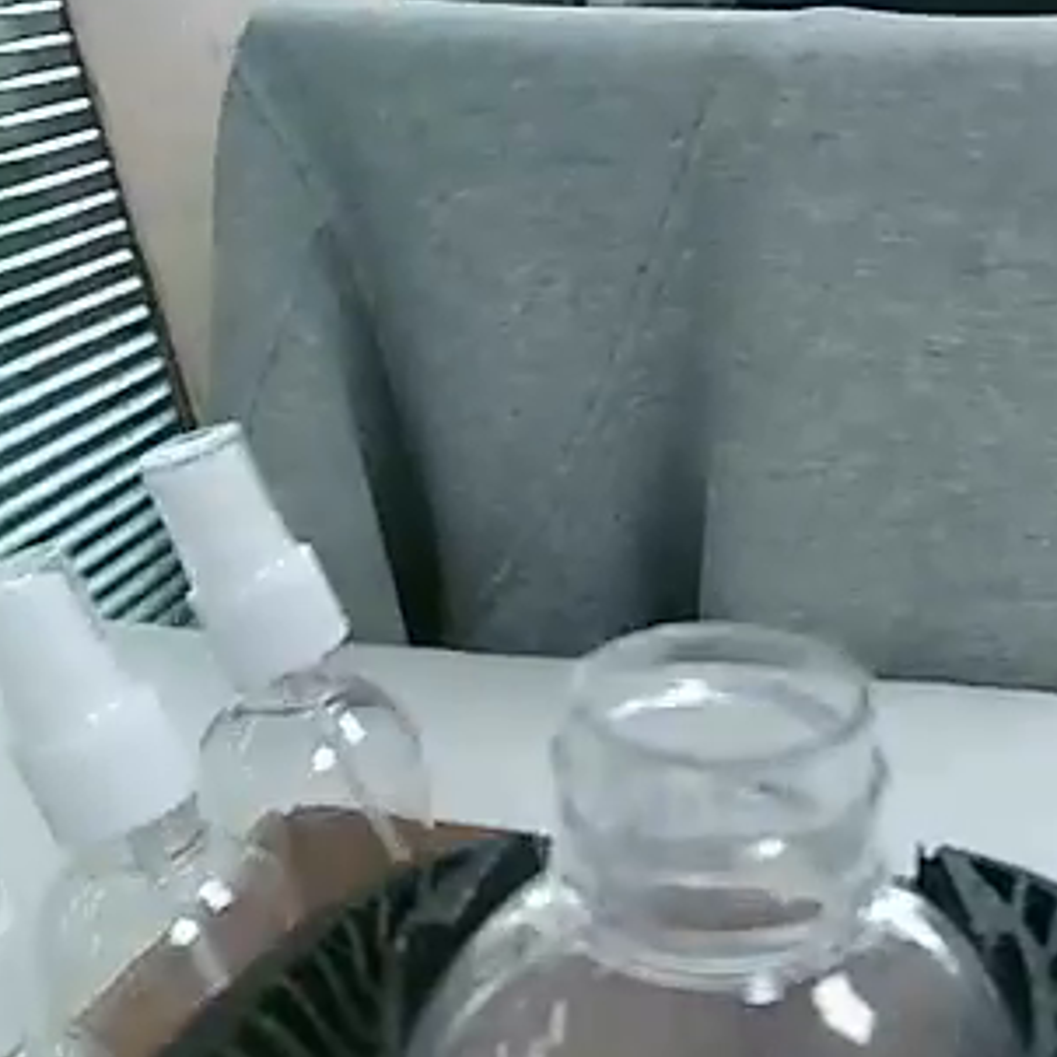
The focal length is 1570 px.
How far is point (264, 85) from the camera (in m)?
0.488
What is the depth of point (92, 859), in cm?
22.9
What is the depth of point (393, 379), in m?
0.526
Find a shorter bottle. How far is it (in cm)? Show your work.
Position in the image: (306, 740)
Edge pixels: (250, 451), (321, 812)
Apparent span = √((321 − 250)² + (812 − 451)²) = 368 px
Real span ≈ 6.4 cm
Depth = focal length × real span ÷ apparent span = 1570 × 6.4 ÷ 368 = 27.3 cm
